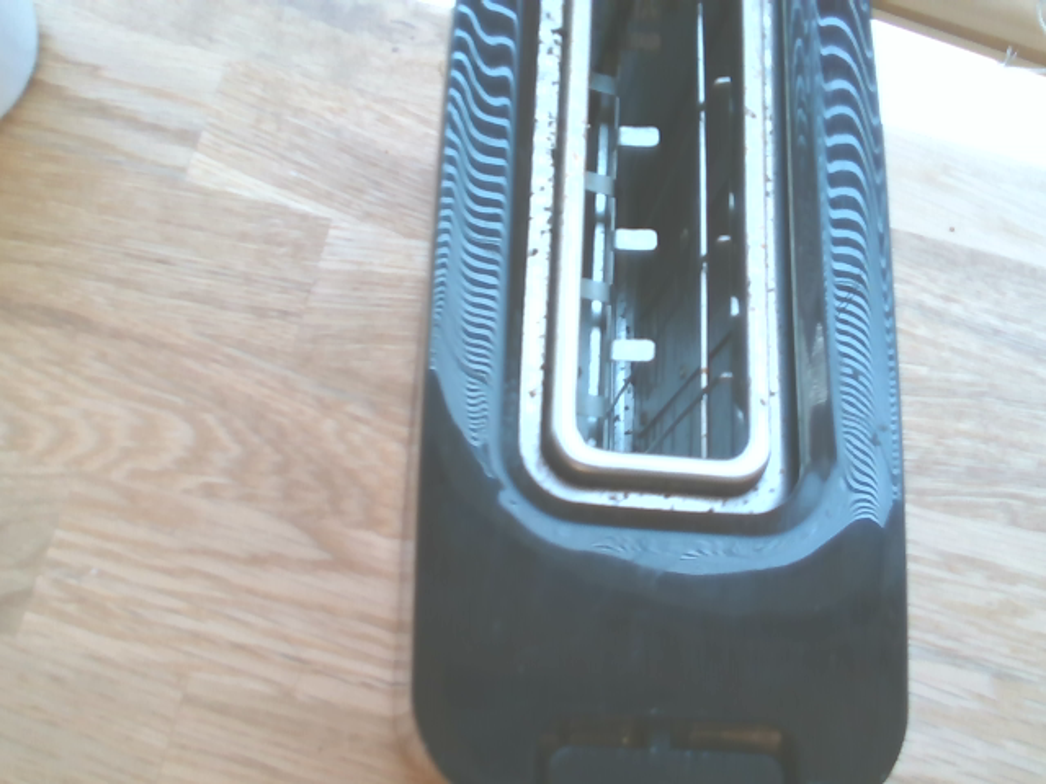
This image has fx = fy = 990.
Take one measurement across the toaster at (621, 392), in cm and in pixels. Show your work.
Real span ≈ 8.1 cm
Endpoints: (422, 392), (898, 392)
Span in pixels = 898 - 422 = 476 px
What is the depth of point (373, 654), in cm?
29.9
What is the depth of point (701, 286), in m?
0.192
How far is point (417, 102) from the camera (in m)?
0.356
